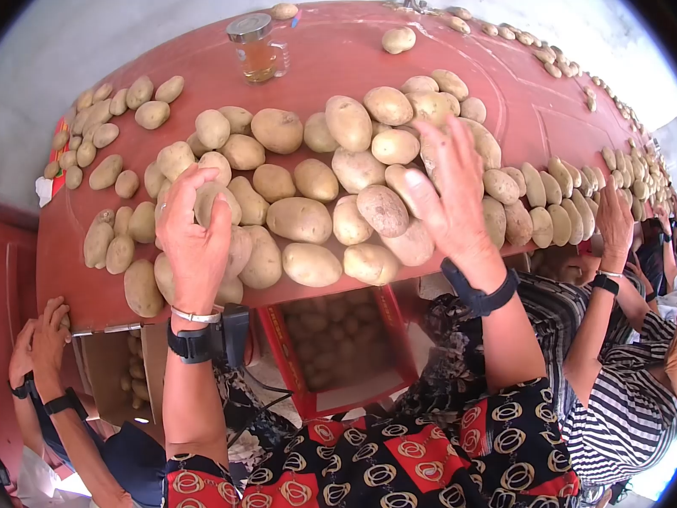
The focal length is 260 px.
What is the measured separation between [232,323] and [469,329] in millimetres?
317

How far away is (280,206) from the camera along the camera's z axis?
323 mm

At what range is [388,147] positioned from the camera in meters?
0.30

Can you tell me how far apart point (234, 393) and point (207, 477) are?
5.93 inches

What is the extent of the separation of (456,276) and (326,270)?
155 millimetres

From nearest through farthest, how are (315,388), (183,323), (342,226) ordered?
(183,323) < (342,226) < (315,388)

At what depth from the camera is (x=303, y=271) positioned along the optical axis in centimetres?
30.9

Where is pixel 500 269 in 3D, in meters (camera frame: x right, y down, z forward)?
(0.168, 0.014, 0.233)

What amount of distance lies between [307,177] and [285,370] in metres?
0.38

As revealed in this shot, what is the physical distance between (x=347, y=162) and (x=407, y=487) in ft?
1.27

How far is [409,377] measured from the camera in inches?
19.71

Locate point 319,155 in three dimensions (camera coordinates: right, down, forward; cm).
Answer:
(-2.6, -14.4, 36.3)

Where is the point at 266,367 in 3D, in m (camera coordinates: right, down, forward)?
(-0.209, 0.332, 0.698)

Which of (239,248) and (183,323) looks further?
(239,248)

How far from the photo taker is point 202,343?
0.22m

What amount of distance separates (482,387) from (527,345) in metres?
0.11

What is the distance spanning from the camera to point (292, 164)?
0.37m

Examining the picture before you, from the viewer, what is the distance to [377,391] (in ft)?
1.64

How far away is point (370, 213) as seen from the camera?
293 millimetres

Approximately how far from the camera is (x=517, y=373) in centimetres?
22.7

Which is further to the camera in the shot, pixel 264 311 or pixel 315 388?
pixel 315 388

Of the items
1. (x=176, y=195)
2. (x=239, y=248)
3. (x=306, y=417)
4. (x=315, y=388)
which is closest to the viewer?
(x=176, y=195)
